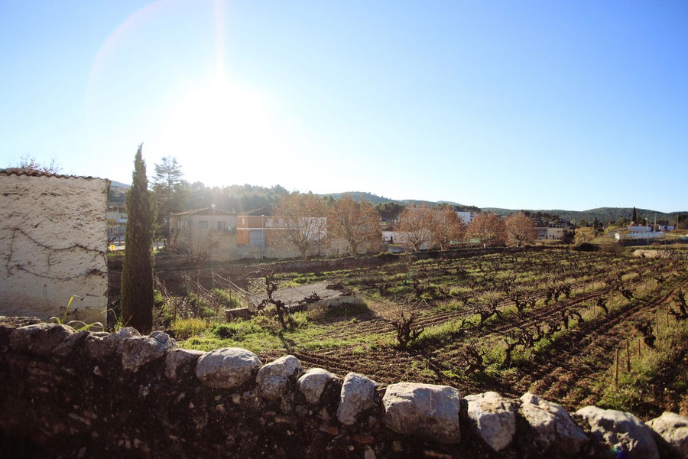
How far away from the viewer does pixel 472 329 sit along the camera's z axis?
34.4 feet

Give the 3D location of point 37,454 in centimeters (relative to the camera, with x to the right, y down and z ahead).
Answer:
(-335, 246, 391)

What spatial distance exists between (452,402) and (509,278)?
20.6 meters

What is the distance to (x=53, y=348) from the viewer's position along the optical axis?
393 centimetres

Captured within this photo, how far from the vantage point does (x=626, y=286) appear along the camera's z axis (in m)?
17.9

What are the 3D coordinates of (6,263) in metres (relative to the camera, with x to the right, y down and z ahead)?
(-7.47, 0.75, 7.91)

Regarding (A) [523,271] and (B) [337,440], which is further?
(A) [523,271]

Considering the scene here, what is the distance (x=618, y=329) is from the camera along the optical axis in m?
10.4

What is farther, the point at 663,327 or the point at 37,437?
the point at 663,327

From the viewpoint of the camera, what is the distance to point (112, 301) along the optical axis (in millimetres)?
13508

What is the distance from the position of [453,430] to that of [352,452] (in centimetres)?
83

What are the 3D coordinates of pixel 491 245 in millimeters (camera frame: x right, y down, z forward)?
(21873, 2329, 53094)

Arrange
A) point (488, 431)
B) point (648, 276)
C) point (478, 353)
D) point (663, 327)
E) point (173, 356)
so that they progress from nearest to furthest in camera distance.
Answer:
1. point (488, 431)
2. point (173, 356)
3. point (478, 353)
4. point (663, 327)
5. point (648, 276)

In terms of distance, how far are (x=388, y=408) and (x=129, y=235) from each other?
9.51 meters

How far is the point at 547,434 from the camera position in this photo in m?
2.43

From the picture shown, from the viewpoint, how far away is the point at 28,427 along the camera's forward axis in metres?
3.99

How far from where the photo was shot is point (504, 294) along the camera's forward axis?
16469 millimetres

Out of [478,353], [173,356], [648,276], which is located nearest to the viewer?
[173,356]

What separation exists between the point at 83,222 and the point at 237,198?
5315 centimetres

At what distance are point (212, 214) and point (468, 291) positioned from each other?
77.8 feet

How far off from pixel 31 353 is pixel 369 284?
16757 millimetres

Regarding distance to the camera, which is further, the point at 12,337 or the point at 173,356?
the point at 12,337

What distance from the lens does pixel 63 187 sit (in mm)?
8539
